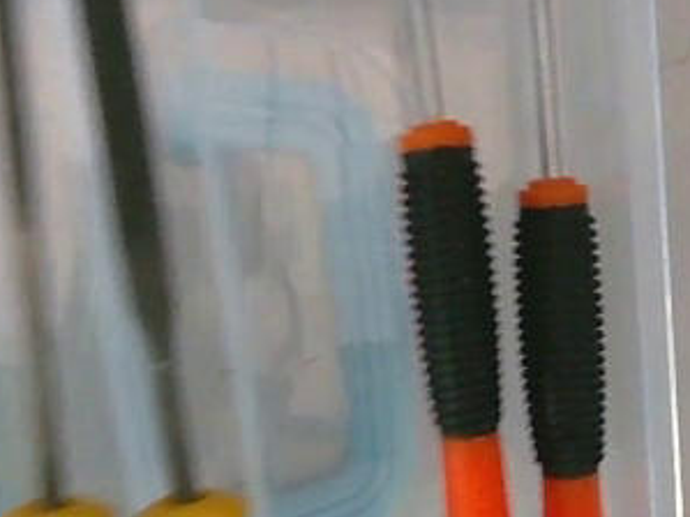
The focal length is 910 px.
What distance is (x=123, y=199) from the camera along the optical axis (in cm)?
13.0

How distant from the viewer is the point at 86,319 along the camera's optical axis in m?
0.239

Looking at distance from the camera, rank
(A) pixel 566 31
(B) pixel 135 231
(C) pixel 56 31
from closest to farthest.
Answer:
(B) pixel 135 231 → (C) pixel 56 31 → (A) pixel 566 31

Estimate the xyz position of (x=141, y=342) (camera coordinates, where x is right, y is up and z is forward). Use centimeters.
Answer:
(-2.9, -1.2, 13.1)

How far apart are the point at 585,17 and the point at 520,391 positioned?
150 mm

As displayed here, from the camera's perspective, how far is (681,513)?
271 millimetres

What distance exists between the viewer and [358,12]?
9.73 inches

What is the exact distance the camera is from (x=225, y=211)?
24.3 centimetres

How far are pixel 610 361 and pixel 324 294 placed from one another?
8.8 cm

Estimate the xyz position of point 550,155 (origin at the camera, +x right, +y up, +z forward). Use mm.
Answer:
(58, 29, 258)

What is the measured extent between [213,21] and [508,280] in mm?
128

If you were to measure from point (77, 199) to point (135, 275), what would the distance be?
0.375 ft

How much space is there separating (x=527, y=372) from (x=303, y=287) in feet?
0.379

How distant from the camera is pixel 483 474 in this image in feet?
0.447

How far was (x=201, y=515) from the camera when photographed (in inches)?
5.08

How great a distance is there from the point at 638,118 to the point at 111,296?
155mm

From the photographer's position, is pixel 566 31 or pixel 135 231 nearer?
pixel 135 231

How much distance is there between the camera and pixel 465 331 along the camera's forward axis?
134 millimetres

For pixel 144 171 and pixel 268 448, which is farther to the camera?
pixel 268 448

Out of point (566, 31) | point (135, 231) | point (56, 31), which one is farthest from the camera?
point (566, 31)

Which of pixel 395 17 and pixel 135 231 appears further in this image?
pixel 395 17

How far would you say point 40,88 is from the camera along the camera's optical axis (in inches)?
9.24

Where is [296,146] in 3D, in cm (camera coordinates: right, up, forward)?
(-1.2, 2.9, 24.6)
